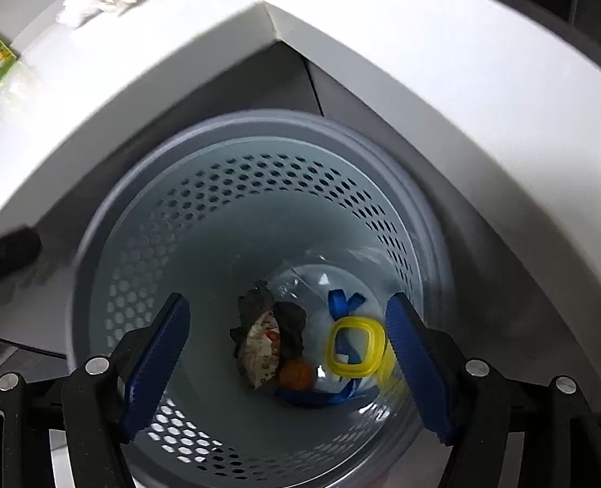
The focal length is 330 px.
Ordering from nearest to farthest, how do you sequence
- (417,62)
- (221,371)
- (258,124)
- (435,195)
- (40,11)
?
(417,62) → (435,195) → (258,124) → (221,371) → (40,11)

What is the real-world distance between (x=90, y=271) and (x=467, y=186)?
26.1 cm

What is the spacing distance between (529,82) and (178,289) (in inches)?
13.01

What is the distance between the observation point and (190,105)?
226 mm

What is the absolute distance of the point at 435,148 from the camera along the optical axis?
12.8cm

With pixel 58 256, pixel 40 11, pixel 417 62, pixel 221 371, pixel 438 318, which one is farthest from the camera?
pixel 40 11

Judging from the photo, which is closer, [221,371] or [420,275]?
[420,275]

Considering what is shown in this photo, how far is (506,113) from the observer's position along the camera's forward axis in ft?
0.326

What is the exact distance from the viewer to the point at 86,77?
8.18 inches

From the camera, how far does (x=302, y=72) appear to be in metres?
0.256

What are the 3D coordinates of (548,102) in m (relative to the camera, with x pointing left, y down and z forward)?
(-0.100, -0.053, 0.096)

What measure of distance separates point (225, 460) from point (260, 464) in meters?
0.026

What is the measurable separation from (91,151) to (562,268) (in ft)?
0.897

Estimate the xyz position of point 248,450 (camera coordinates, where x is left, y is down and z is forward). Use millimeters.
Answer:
(40, 167, 228)

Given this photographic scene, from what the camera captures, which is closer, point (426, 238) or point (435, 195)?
point (426, 238)

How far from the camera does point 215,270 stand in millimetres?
357

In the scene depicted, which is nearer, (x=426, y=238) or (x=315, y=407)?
(x=426, y=238)

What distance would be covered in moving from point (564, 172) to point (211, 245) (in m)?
0.308

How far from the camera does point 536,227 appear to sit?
9.2 cm

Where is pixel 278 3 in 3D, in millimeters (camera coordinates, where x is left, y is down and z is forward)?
(12, -149, 167)

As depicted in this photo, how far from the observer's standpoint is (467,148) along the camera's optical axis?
4.18 inches

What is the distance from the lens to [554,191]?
0.085m

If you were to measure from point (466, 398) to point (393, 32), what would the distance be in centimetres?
15.1
